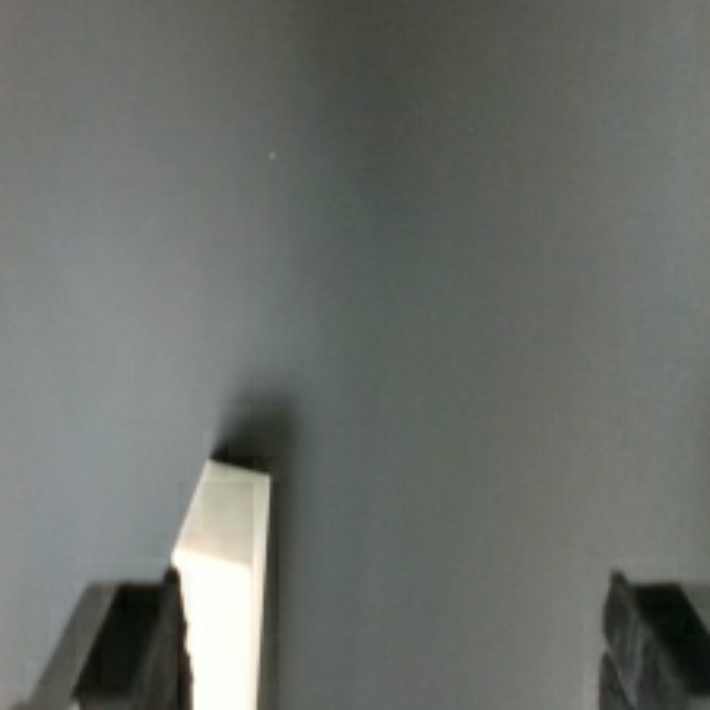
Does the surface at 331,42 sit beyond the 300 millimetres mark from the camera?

no

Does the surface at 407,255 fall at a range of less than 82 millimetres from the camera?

no

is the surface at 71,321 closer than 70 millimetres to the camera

no

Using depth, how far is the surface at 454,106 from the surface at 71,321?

121 millimetres

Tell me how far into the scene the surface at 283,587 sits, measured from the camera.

172 millimetres

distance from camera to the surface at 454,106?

141 millimetres

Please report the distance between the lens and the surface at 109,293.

153 millimetres

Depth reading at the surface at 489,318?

153 millimetres

